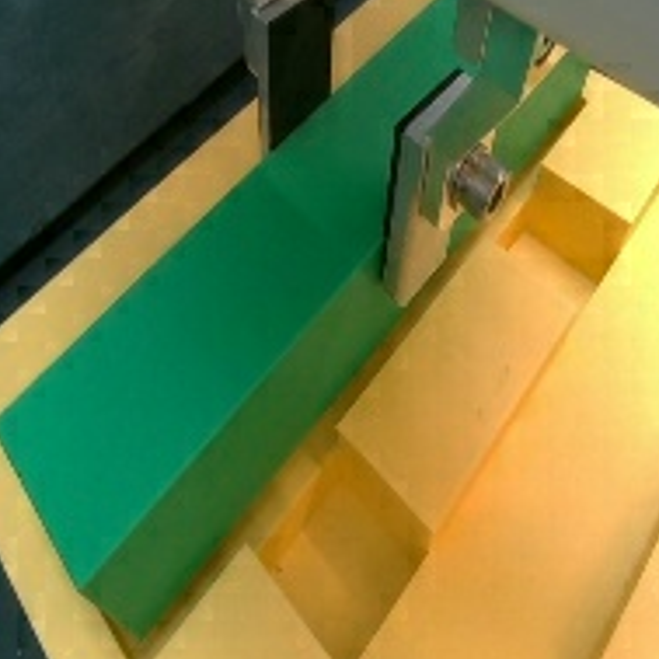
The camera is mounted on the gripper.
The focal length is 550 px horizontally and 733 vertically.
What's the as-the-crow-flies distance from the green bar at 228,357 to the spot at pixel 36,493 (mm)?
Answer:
41 millimetres.
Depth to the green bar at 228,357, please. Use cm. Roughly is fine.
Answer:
11 centimetres.
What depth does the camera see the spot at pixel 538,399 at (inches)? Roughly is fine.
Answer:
6 inches.
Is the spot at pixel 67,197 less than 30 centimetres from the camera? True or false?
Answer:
True.
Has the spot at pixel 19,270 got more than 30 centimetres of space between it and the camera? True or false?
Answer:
False.
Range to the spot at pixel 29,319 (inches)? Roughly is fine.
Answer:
7 inches.
